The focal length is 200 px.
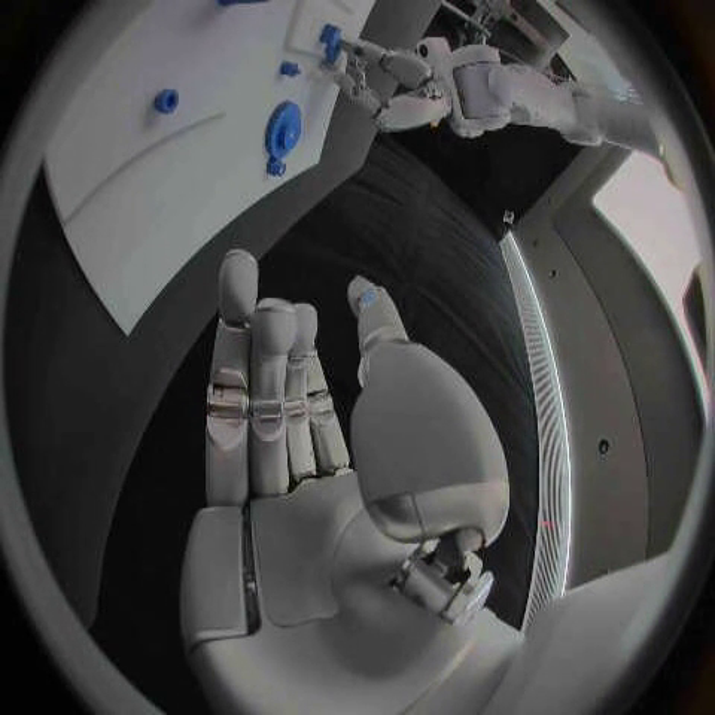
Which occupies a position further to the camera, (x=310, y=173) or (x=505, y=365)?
(x=505, y=365)

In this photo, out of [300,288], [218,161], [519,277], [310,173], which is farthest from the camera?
[519,277]

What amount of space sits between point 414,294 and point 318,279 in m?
0.50

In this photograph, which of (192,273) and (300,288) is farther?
(300,288)

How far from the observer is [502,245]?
90.22 inches

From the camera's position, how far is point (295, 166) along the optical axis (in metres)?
0.26

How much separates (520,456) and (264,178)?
154.7 centimetres

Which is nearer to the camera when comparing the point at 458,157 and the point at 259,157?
the point at 259,157

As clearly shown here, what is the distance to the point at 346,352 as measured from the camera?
0.72 meters

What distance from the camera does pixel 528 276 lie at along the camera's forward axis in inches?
68.52

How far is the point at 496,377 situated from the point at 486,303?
54.4cm

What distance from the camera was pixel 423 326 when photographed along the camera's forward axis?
0.92 m

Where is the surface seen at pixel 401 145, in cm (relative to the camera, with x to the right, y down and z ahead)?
(67.2, -232.0, 211.6)

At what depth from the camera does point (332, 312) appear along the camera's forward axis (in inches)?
29.94

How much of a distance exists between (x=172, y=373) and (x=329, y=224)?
0.92 m

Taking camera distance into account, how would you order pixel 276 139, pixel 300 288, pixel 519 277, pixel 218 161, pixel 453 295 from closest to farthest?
1. pixel 218 161
2. pixel 276 139
3. pixel 300 288
4. pixel 453 295
5. pixel 519 277

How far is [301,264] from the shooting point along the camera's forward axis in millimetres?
782

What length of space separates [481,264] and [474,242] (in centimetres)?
29.8

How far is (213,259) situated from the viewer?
217mm

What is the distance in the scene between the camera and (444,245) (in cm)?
136.7

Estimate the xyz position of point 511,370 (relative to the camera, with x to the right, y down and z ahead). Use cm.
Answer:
(117.3, 8.0, 120.0)

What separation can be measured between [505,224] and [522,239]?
382mm

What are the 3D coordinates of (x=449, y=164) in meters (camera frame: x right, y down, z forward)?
(1.321, -2.101, 2.067)
